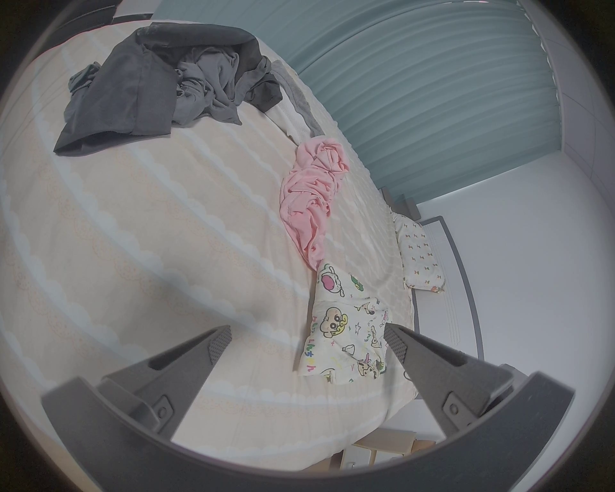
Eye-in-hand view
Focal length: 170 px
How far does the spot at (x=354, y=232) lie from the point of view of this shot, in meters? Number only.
0.496
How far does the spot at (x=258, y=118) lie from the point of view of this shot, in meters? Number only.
0.306
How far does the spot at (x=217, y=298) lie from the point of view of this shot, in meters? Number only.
0.156
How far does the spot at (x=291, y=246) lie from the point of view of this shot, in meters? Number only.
0.273
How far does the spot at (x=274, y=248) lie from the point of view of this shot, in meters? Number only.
0.242
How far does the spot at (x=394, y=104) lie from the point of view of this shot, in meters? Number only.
0.913
